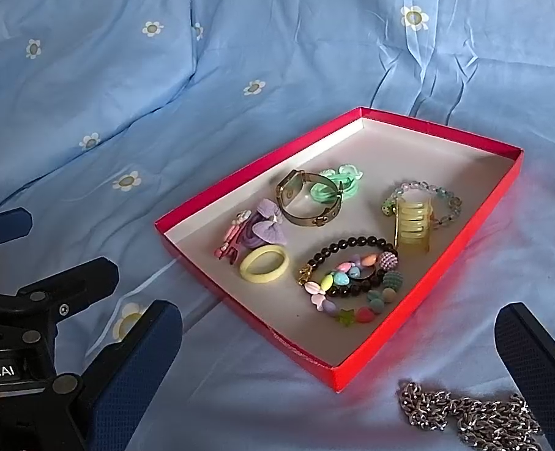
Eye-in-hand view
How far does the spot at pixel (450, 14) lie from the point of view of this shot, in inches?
About 18.4 in from the camera.
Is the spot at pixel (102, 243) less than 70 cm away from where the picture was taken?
yes
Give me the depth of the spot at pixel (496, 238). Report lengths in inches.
The depth is 9.9 in.
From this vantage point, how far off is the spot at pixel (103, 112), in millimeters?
Depth: 695 mm.
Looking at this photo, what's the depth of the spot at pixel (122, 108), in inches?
It's 28.3 in away.
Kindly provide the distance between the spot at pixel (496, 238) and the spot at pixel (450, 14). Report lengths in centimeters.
Somewhere around 41.1 cm.
